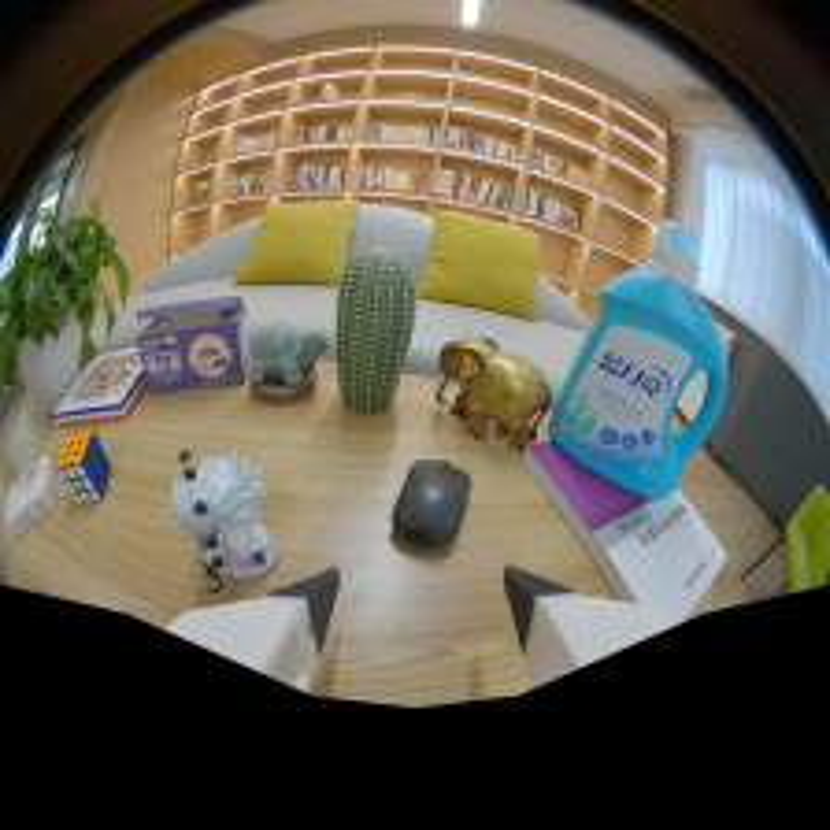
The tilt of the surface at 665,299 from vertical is 29 degrees.
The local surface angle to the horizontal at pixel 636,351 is 88 degrees.
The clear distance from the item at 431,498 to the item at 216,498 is 0.09 meters.
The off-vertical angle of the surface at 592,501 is 89 degrees.
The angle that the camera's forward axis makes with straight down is 54 degrees.
